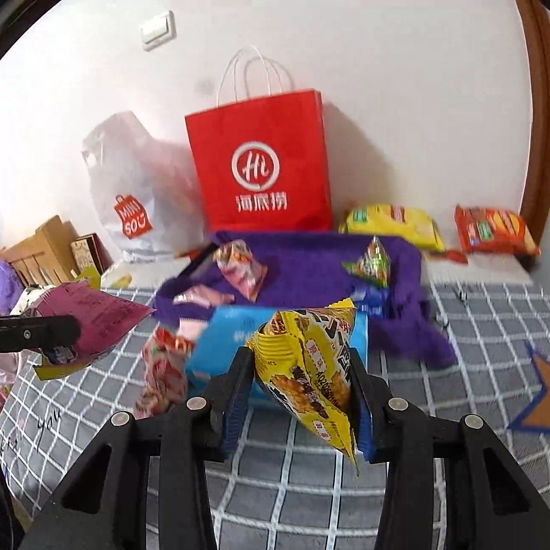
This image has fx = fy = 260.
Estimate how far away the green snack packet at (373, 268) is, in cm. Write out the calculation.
Actual size ~ 5.3 cm
Edges: (362, 254), (387, 285)
Size in pixels = sqrt((387 - 362)**2 + (285 - 254)**2) = 40 px
Distance = focal length * actual size / size in pixels = 260 * 5.3 / 40 = 34.5 cm
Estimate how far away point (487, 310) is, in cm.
28.3
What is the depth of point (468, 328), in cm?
26.5
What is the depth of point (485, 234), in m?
0.391
